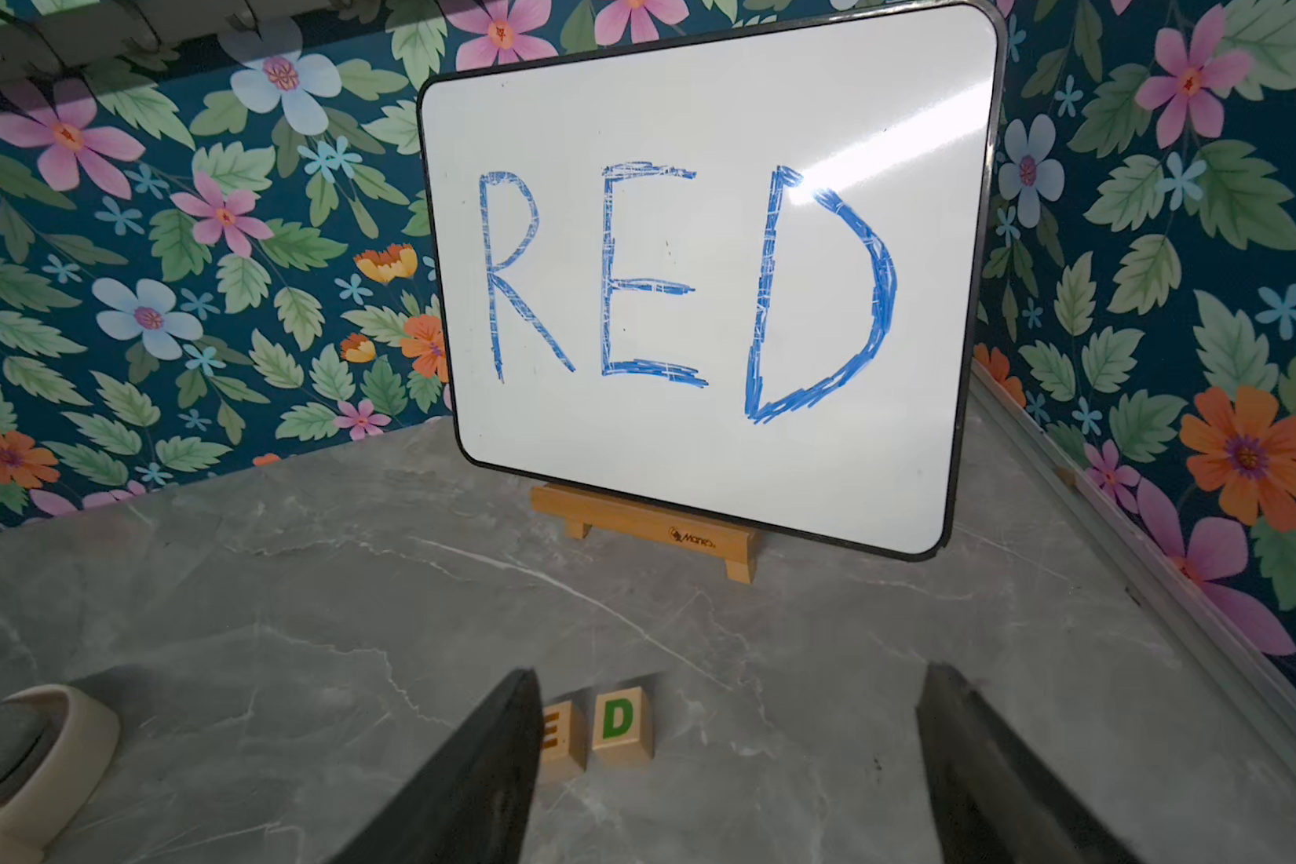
(1) Could a hand that only just wraps around the word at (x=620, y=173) manage to wrap around the wooden block at (x=620, y=726)?
Options: yes | no
Solution: yes
(2) Scanned at equal distance, which of the wooden block at (x=620, y=726) or the word would fill more pixels of a time-of-flight sensor's image?
Options: the word | the wooden block
Solution: the word
(3) Which is safer from a crop that removes the bottom part of the photo, the wooden block at (x=620, y=726) or the word?
Options: the word | the wooden block
Solution: the word
